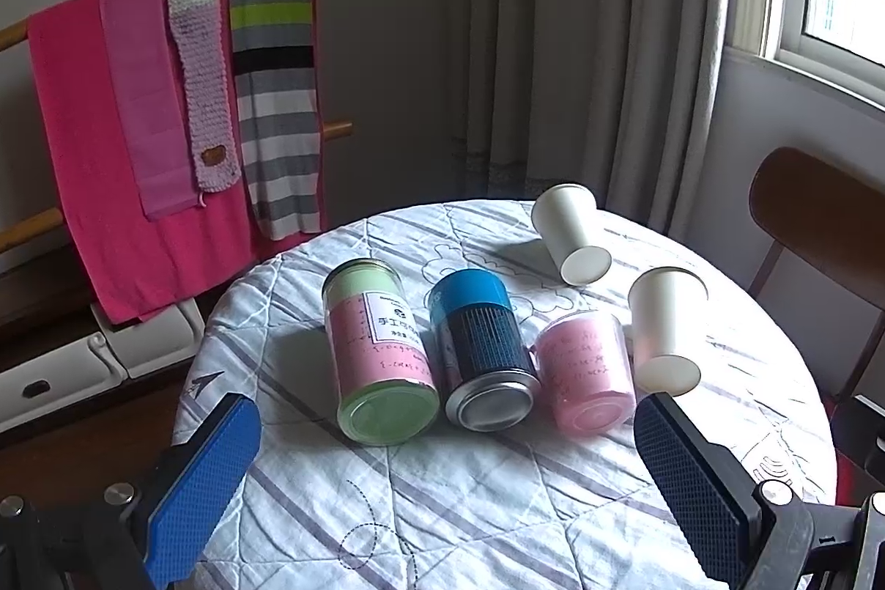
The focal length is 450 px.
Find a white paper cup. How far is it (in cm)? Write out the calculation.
Location: (565, 218)
Endpoints: (556, 185), (585, 284)
Apparent size = √((585 - 556)² + (284 - 185)²) = 103 px
Real size ≈ 10.5 cm
Depth = focal length · real size / apparent size = 450 · 10.5 / 103 = 45.9 cm
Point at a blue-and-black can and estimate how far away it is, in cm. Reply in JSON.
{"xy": [492, 384], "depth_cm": 27.3}
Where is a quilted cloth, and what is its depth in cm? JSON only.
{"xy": [447, 583], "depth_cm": 20.7}
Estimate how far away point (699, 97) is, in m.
0.725
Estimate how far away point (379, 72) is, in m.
1.366
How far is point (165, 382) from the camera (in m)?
1.165
